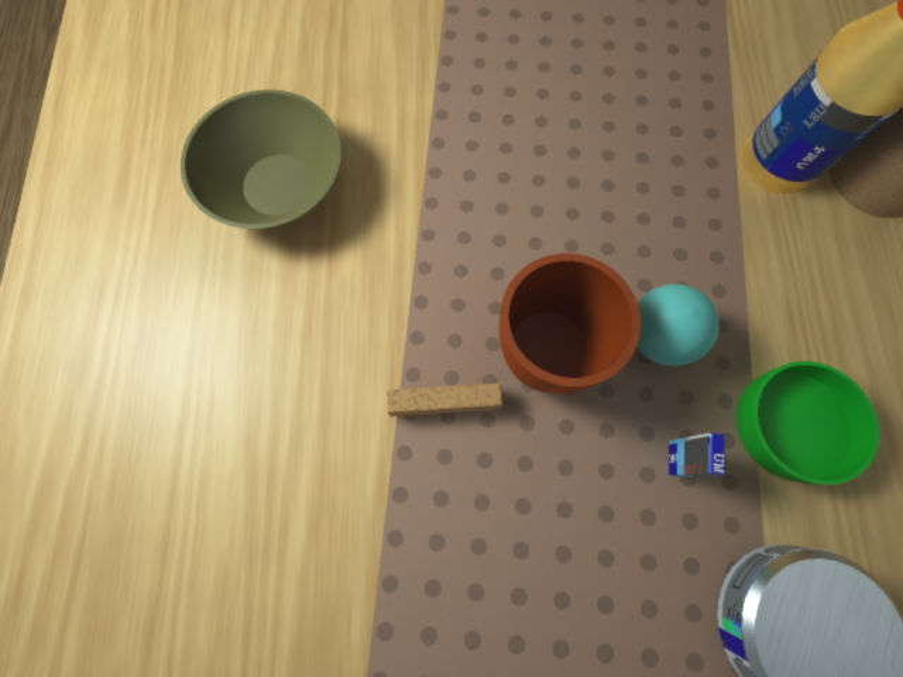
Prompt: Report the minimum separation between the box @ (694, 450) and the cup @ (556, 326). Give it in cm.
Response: approximately 5.7 centimeters

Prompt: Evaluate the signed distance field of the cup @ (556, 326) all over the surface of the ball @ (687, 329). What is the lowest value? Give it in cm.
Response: approximately 1.5 centimeters

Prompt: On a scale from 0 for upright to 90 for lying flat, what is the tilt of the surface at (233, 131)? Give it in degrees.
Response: approximately 37 deg

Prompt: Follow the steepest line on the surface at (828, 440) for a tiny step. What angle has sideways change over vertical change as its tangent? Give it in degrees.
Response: approximately 90 deg

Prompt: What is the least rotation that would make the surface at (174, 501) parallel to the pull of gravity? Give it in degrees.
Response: approximately 90 deg

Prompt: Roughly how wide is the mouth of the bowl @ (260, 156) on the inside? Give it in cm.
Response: approximately 9.9 centimeters

